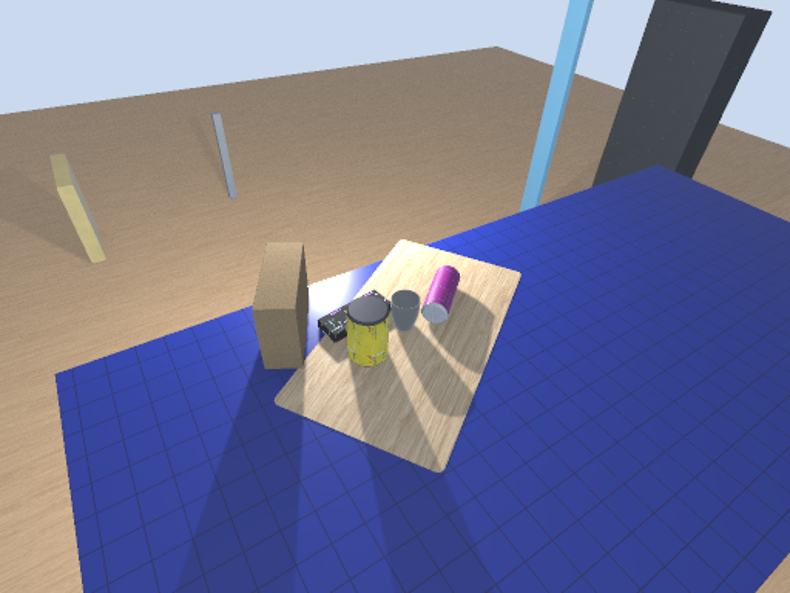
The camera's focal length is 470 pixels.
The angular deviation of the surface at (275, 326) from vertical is 0 deg.
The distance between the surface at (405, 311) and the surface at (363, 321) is 11.8 cm.
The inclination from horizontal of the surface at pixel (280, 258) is 0 deg.
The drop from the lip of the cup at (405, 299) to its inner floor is 6.2 cm.
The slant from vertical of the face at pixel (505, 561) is 90 deg.
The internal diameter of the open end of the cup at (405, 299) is 5.4 cm.
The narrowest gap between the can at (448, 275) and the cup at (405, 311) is 1.0 cm.
